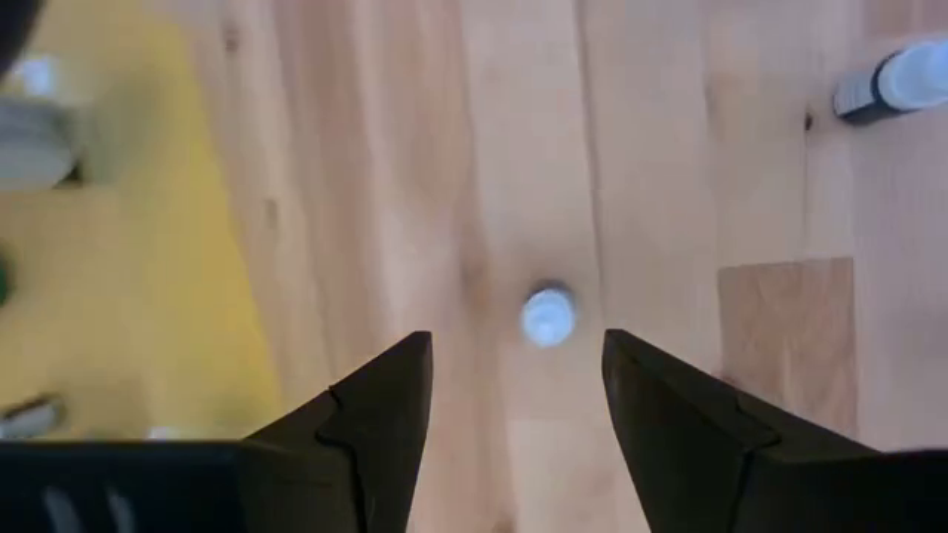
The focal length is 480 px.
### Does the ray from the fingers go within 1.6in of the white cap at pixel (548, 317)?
Yep.

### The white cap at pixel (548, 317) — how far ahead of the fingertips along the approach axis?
About 4.8cm along the axis.

